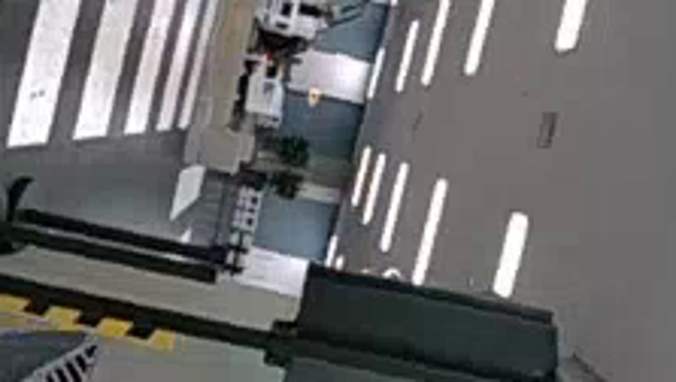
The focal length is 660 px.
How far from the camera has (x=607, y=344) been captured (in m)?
3.13

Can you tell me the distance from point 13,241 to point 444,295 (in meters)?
1.54

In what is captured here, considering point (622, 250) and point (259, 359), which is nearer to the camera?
point (259, 359)

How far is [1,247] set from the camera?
249.3cm

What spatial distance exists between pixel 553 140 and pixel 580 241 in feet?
2.85

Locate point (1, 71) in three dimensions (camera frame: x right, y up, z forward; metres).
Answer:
(-1.131, 0.404, 2.176)

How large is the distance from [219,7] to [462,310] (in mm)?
4994

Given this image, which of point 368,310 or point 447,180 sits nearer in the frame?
point 368,310

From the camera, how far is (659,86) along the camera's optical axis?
3.13 meters

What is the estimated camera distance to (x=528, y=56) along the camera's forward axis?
4.96m

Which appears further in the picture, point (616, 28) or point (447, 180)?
point (447, 180)

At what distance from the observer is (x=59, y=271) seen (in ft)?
8.35

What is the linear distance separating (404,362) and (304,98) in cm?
878.4

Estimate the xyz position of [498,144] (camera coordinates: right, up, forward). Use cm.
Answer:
(126.9, 37.8, 517.5)

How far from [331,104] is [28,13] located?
810.6cm

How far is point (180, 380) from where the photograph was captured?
2.34m

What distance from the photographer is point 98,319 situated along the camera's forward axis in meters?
2.28

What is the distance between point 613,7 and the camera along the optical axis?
148.05 inches

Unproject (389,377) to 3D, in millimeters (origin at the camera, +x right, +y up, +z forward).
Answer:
(128, -464, 1675)

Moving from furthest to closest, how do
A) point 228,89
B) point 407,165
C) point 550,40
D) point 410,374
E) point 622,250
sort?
point 407,165
point 228,89
point 550,40
point 622,250
point 410,374

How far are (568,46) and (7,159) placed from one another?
3.42 m

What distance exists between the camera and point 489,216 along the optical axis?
5.02 metres

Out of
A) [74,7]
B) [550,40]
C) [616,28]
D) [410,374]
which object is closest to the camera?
[410,374]
